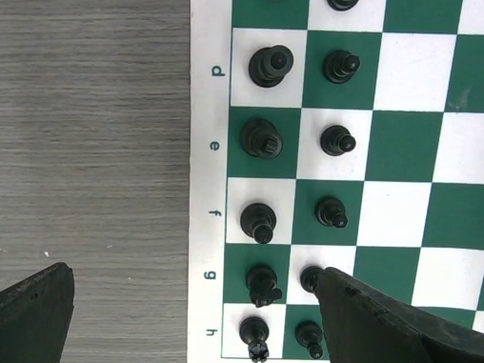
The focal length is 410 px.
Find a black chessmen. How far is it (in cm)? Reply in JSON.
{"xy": [342, 63], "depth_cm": 19.2}
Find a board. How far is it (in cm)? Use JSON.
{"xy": [469, 106], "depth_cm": 21.0}
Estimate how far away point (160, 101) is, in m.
0.212
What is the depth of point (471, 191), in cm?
22.2
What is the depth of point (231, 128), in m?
0.214
